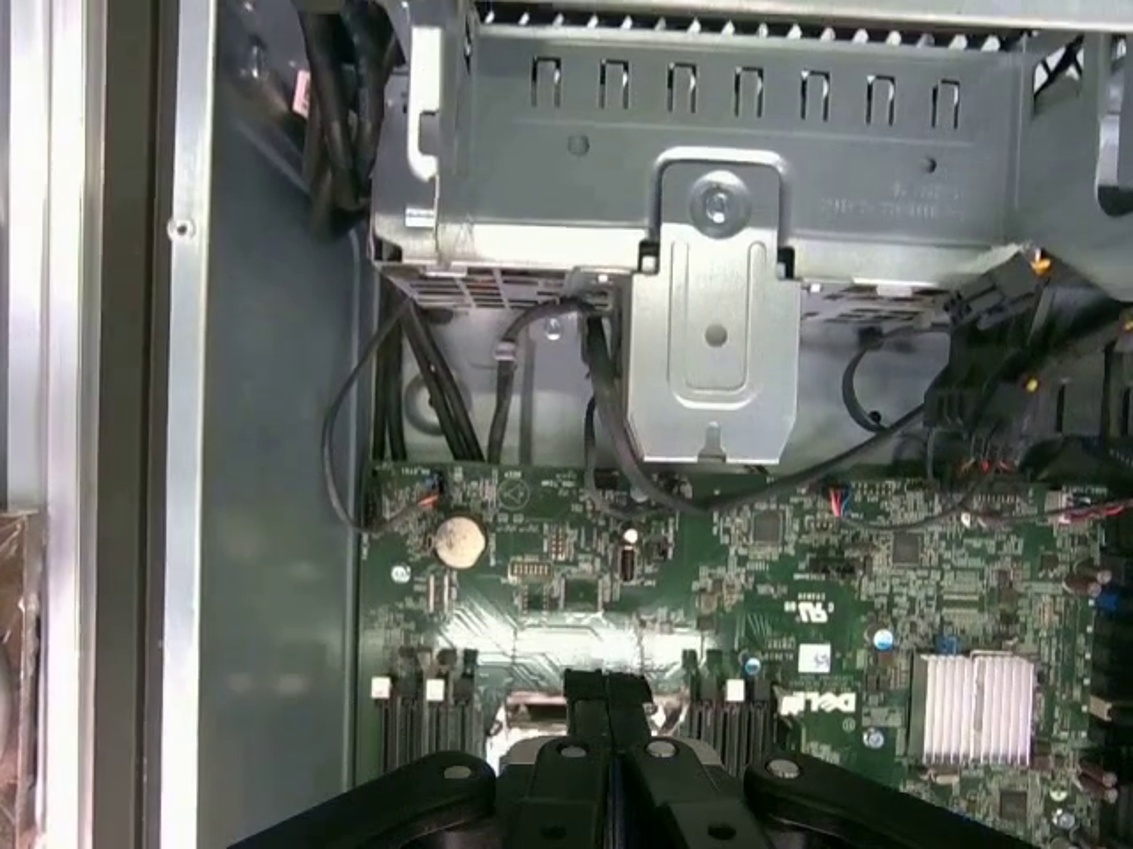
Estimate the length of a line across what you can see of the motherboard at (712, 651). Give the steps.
True size ≈ 30.7 cm
Edges: (359, 638), (1090, 666)
Size in pixels = √((1090 − 359)² + (666 − 638)²) = 732 px
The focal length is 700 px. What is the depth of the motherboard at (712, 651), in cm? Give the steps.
Distance from the camera = focal length × true size / size in pixels = 700 × 30.7 / 732 = 29.4 cm
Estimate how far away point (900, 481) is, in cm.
28.9
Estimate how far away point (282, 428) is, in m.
0.199
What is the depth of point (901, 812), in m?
0.091
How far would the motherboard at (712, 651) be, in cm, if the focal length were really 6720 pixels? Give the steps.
Distance from the camera = focal length × true size / size in pixels = 6720 × 30.7 / 732 = 281.8 cm
